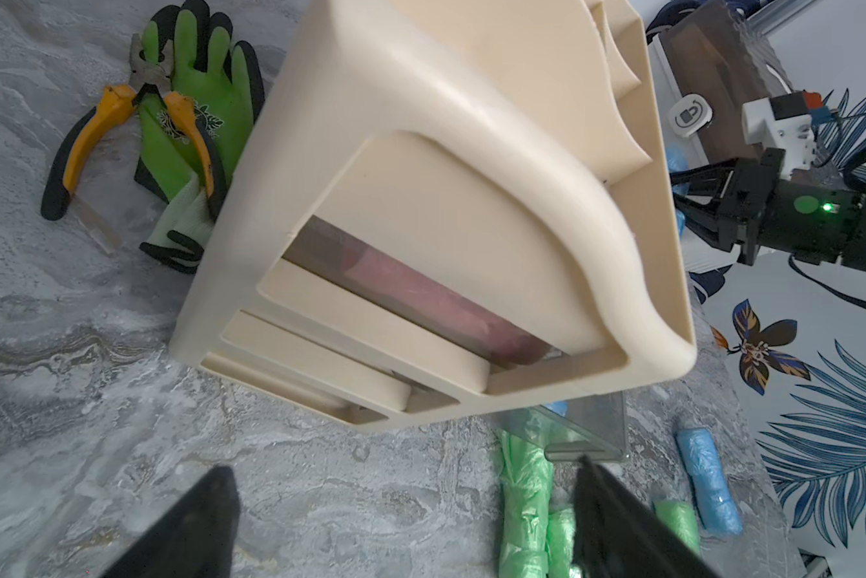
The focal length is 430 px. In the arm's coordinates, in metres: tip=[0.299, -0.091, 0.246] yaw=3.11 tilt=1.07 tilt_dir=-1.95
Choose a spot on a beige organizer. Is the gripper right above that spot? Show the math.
Beige organizer: at (443, 264)
Where the gripper would land: (212, 497)
Gap right in the image ≈ 0.018 m
Gap up in the image ≈ 0.060 m
Image right, in the arm's axes = (cos(yaw), sin(yaw)) = (cos(3.11), sin(3.11)) = (-1.000, 0.032)
Image up, in the arm's axes = (-sin(yaw), cos(yaw)) = (-0.032, -1.000)
Move = gap right × image right + gap up × image up = 0.018 × (-1.000, 0.032) + 0.060 × (-0.032, -1.000) = (-0.020, -0.059) m
New position = tip + move = (0.299, -0.091) + (-0.020, -0.059) = (0.279, -0.150) m
Distance to move = √((-0.020)² + (-0.059)²) = 0.062 m
Lined up (within 0.02 m)? 0.062 ≥ 0.02, so no
